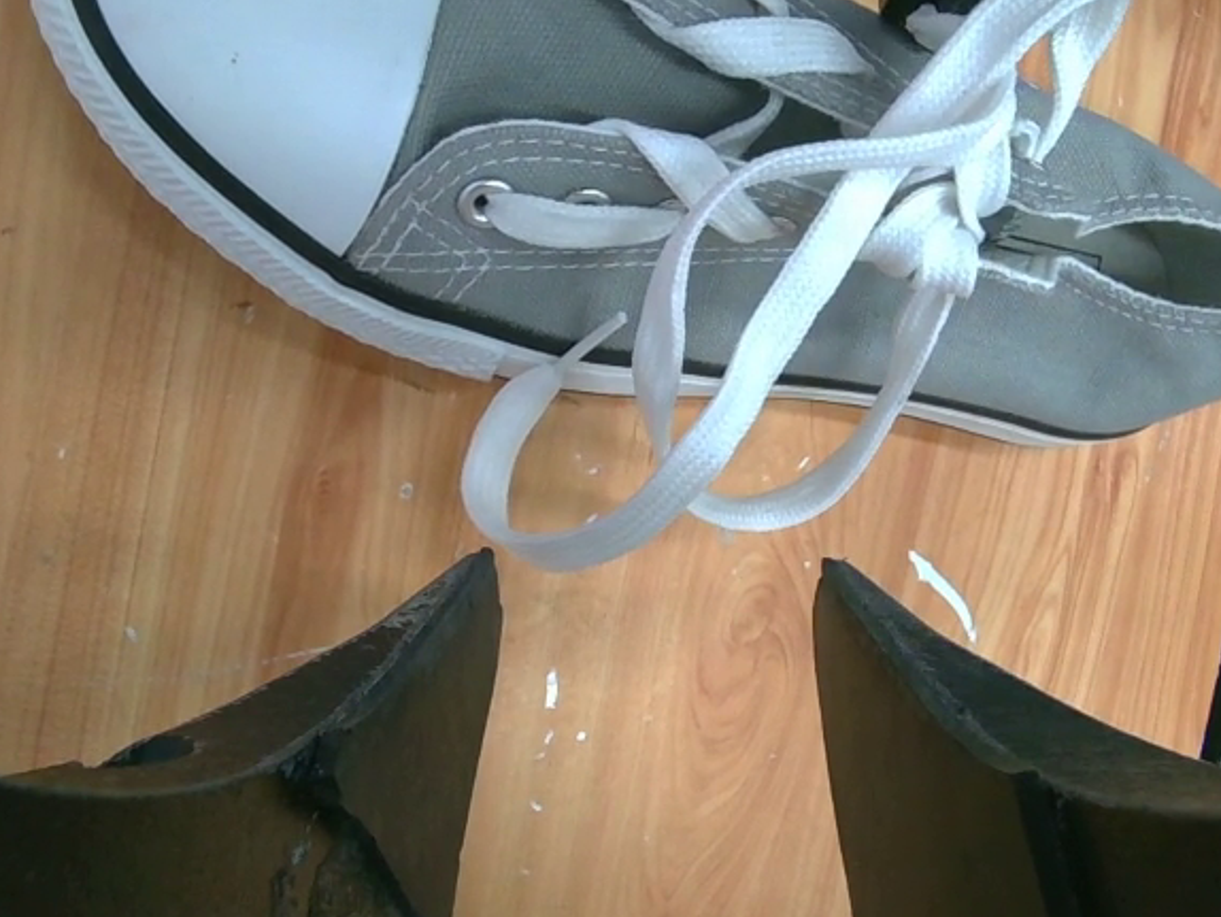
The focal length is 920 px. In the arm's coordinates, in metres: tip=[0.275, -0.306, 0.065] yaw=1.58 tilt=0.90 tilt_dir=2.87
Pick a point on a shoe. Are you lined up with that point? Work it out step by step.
Shoe: at (520, 149)
Where the gripper would land, going straight down: (572, 536)
Gap right in the image ≈ -0.022 m
Gap up in the image ≈ 0.067 m
Image right, in the arm's axes = (cos(yaw), sin(yaw)) = (cos(1.58), sin(1.58)) = (-0.009, 1.000)
Image up, in the arm's axes = (-sin(yaw), cos(yaw)) = (-1.000, -0.009)
Move = gap right × image right + gap up × image up = -0.022 × (-0.009, 1.000) + 0.067 × (-1.000, -0.009) = (-0.067, -0.023) m
Target = tip + move = (0.275, -0.306) + (-0.067, -0.023) = (0.208, -0.329) m
Length of the move = √((-0.067)² + (-0.023)²) = 0.071 m
Lined up (within 0.02 m)? 0.071 ≥ 0.02, so no
